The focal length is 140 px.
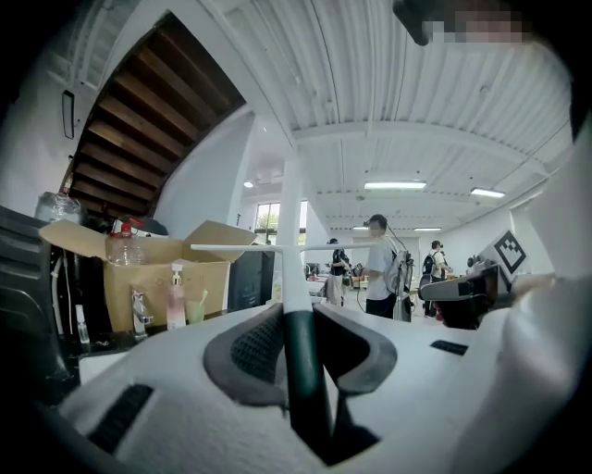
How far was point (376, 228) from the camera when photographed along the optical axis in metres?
1.539

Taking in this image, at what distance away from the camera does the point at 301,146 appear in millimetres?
2019

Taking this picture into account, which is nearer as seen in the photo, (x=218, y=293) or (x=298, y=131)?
(x=218, y=293)

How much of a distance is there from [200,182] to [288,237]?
119.0 centimetres

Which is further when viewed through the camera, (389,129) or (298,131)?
(298,131)

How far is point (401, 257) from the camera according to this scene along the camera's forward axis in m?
1.320

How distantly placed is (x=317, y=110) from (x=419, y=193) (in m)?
3.122

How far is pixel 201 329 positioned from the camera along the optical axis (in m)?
0.057

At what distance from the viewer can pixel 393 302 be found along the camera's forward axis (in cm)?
132.2

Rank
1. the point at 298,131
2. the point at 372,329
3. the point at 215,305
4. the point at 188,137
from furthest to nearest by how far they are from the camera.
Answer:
the point at 298,131, the point at 188,137, the point at 215,305, the point at 372,329

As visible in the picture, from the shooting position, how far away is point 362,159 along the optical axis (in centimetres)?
213.2

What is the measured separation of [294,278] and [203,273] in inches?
23.92

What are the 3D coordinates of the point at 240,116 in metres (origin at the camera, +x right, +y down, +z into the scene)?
(-0.673, -1.448, 1.320)

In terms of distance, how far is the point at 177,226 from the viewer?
49.27 inches

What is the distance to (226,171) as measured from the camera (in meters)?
1.131

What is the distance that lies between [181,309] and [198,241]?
1.963ft

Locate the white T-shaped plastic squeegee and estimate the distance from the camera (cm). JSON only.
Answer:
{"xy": [295, 286], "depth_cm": 10.4}

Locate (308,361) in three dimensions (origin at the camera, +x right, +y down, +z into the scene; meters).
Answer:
(0.007, 0.070, 0.062)
